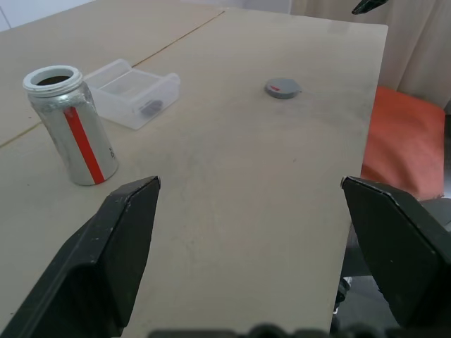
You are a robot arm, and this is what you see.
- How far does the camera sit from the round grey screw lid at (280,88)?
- The depth of the round grey screw lid at (280,88) is 402 millimeters.
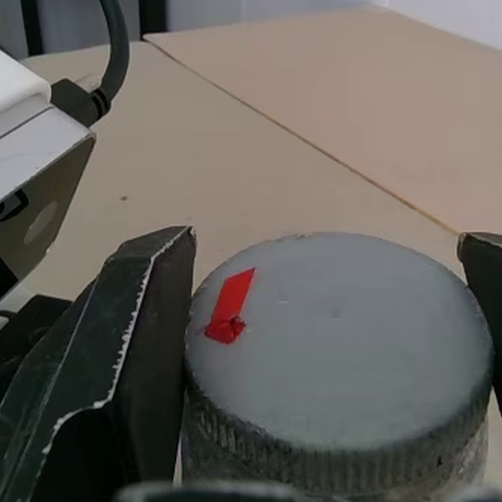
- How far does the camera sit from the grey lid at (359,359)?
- The depth of the grey lid at (359,359) is 80 millimeters.
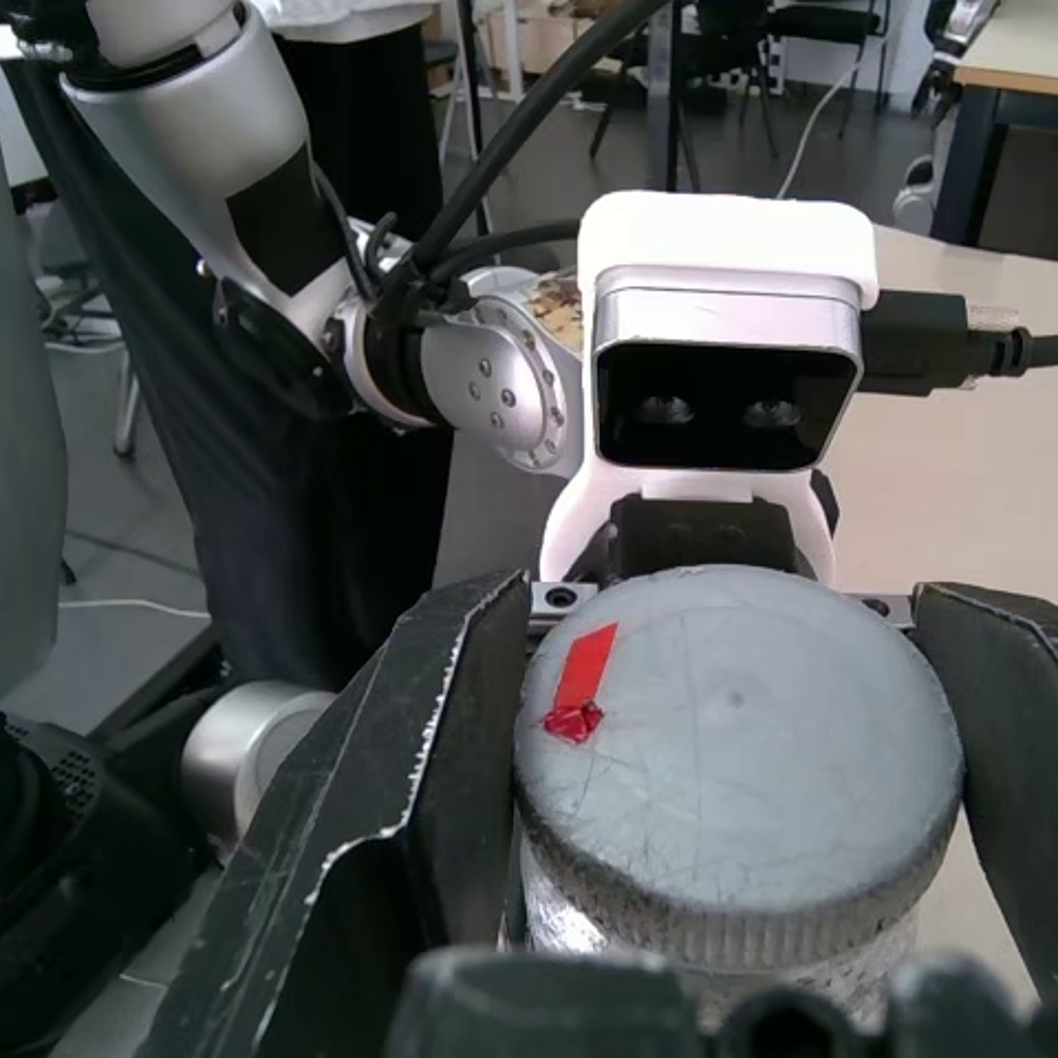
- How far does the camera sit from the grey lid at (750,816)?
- The depth of the grey lid at (750,816) is 77 millimeters.
